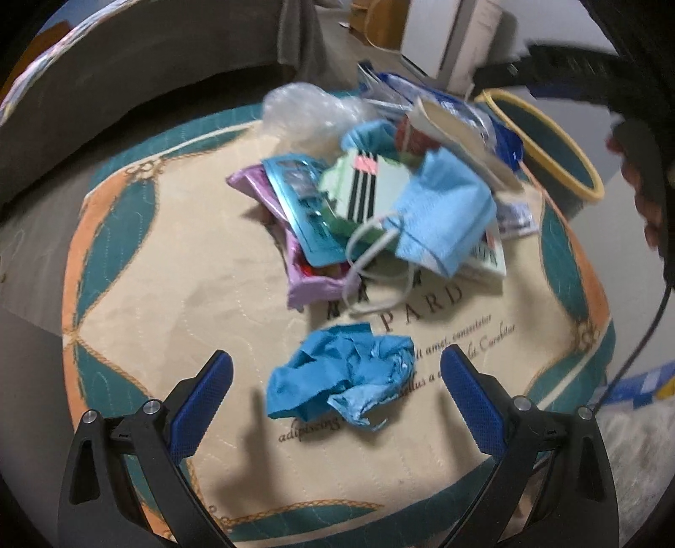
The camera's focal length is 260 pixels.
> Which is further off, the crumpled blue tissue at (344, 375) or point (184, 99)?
Point (184, 99)
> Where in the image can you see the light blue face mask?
(443, 214)
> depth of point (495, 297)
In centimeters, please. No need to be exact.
About 16 cm
